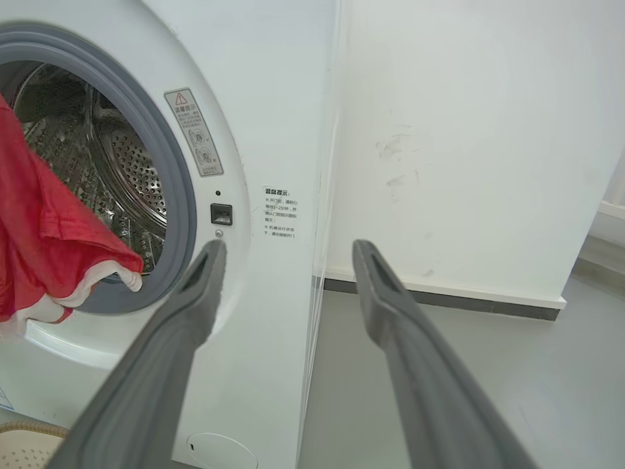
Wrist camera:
Seen from the camera, the dark skirting at (455, 300) lies at a depth of 992 mm.
The estimated depth of point (198, 170) from the camera is 310 mm.
The depth of point (510, 225) is 885 mm.
In camera coordinates, point (222, 72) has a depth of 251 mm.
Measured in 3D, the distance from point (618, 99) to point (510, 225) is 353 mm.
From the lens, point (0, 389) is about 516 mm away.
Between point (12, 141) and point (618, 99), the lens is nearest to point (12, 141).
The distance separating point (382, 197) and the dark skirting at (455, 300) is roughly 388 mm.
